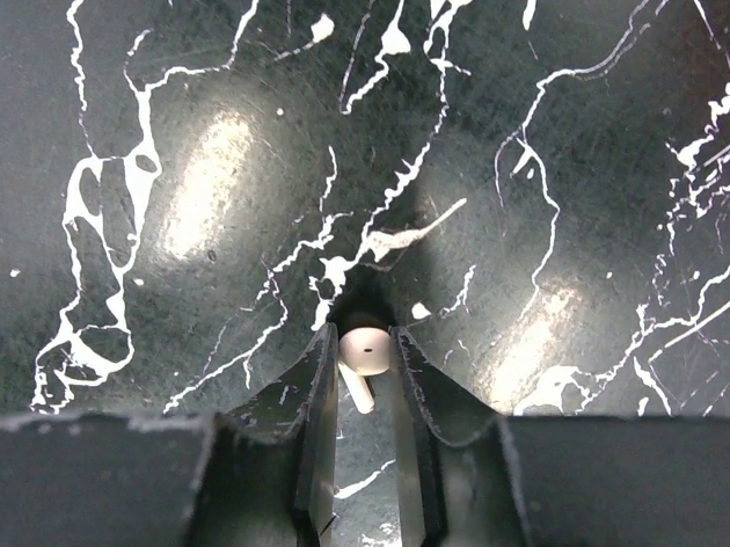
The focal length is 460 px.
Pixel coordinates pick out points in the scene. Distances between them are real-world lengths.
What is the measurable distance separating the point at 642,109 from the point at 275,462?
14.6 cm

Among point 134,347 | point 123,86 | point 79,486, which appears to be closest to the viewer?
point 79,486

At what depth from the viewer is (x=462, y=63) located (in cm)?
13.2

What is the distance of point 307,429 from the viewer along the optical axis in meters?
0.074

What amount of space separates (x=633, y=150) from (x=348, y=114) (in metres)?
0.089

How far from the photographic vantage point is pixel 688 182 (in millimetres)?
142

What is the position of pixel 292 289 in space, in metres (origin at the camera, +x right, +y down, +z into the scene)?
(-0.024, 0.005, 0.149)

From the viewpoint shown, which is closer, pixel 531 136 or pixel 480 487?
pixel 480 487

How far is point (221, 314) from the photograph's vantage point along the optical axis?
150 millimetres

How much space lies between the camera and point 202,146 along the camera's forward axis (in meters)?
0.137

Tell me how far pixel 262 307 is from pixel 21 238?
78mm

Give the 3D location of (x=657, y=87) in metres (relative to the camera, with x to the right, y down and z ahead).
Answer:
(0.088, -0.056, 0.135)

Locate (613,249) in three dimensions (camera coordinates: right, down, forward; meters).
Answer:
(0.082, -0.008, 0.147)

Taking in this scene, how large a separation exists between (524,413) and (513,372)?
0.056ft

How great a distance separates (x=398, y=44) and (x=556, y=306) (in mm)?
97

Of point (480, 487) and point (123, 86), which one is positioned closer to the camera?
point (480, 487)

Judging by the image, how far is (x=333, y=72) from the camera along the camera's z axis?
0.434ft

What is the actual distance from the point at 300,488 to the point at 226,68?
0.380ft

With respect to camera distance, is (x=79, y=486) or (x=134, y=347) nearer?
(x=79, y=486)

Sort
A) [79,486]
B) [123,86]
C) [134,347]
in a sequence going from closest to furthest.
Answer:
[79,486] < [123,86] < [134,347]

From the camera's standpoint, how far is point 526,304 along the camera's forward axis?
0.151 meters

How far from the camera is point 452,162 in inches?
5.48

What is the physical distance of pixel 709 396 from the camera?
162 millimetres
